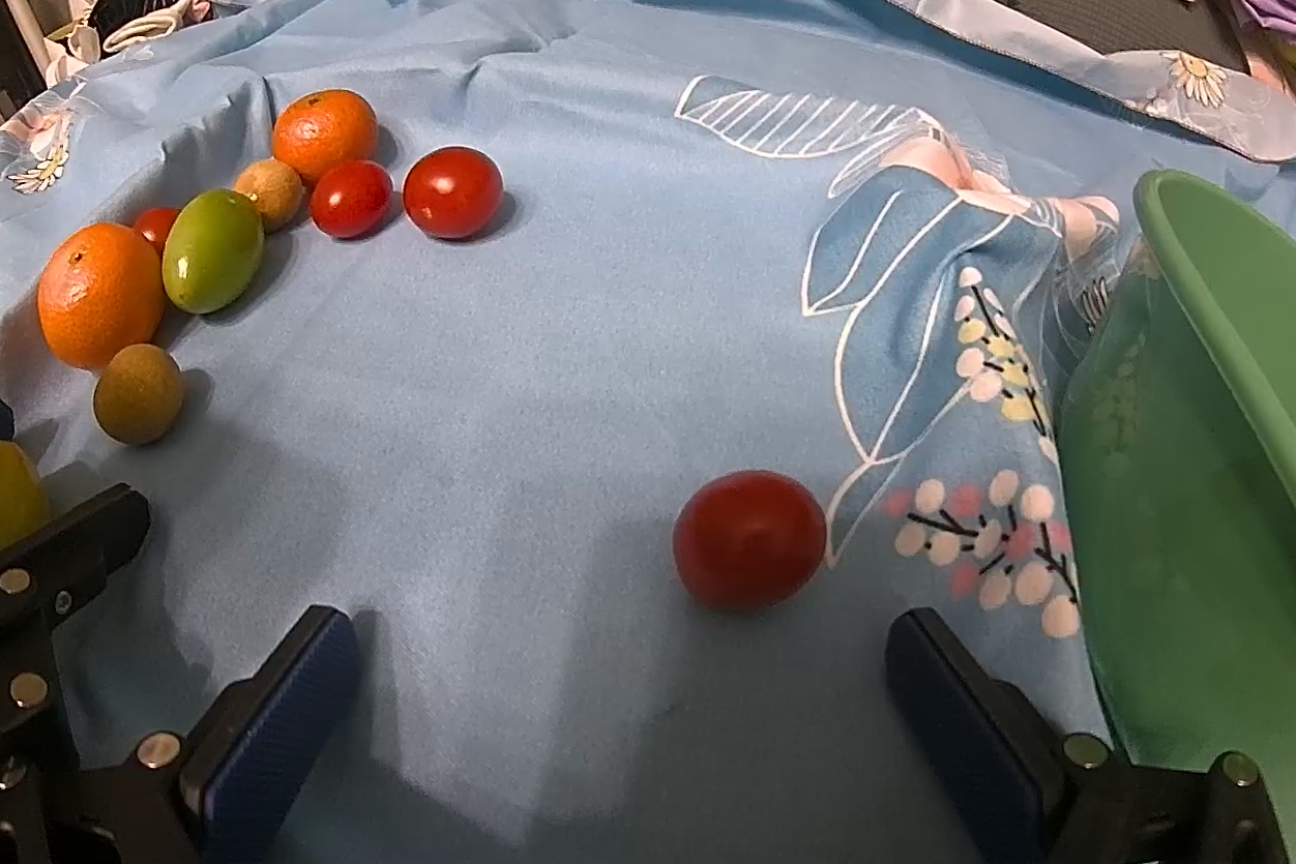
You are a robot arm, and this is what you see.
Which way, left or right, should the red tomato located at (750,533) be dragged across the image to reach the orange fruit located at (100,299)?
A: right
B: left
B

With an aperture of 6 cm, is the gripper wide enough for the red tomato located at (750,533)?
A: Yes
B: No
A

can you tell me if the orange fruit located at (100,299) is down or up from the red tomato located at (750,533) in the picture?
A: down
B: up
B

